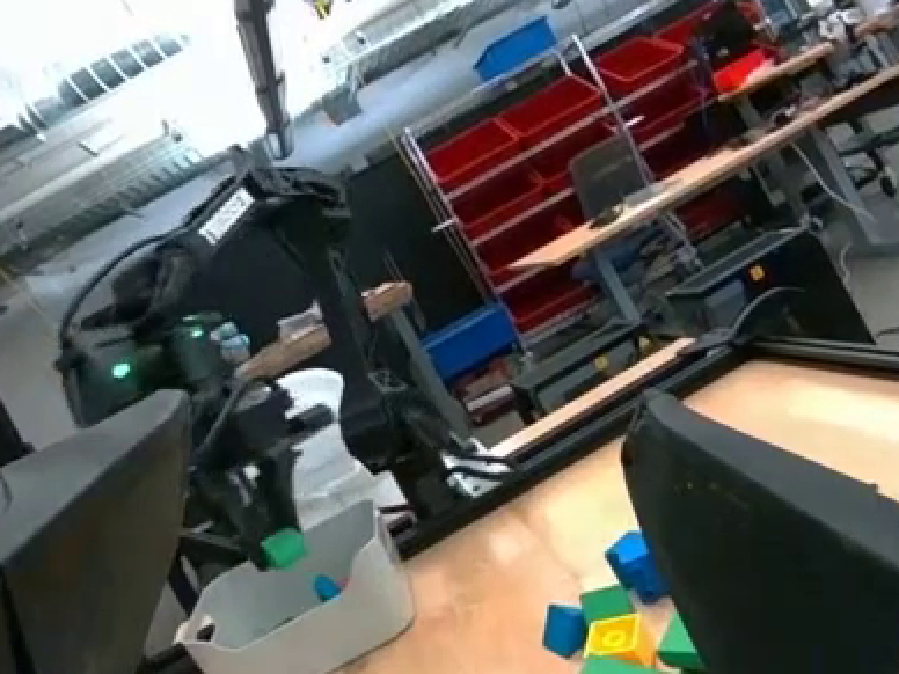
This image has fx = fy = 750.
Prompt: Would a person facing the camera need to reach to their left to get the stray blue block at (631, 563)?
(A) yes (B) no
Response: (A)

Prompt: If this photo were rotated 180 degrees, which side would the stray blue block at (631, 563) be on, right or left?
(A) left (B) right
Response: (A)

